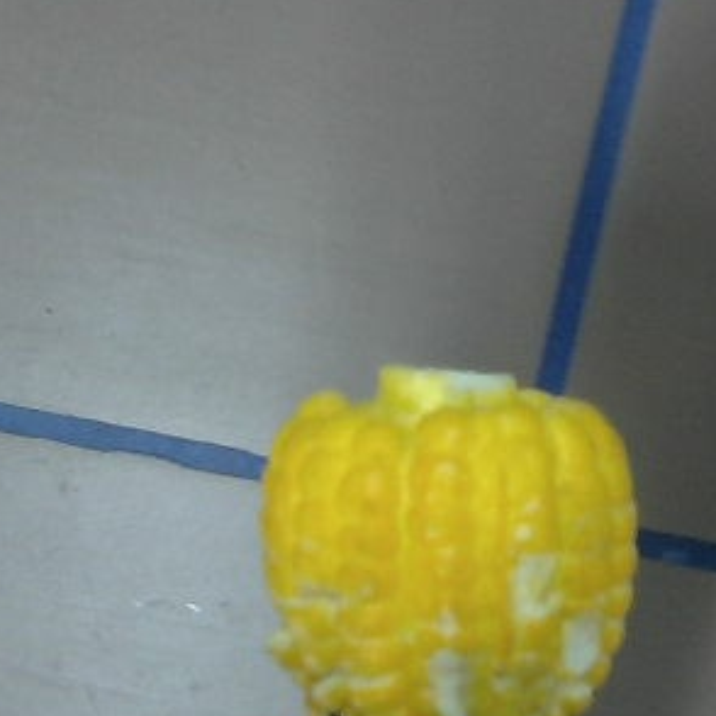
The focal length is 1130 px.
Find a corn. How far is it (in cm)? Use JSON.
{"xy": [451, 519], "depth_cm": 12.6}
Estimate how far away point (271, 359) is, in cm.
38.0
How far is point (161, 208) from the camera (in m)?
0.375
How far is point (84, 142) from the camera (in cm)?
37.4
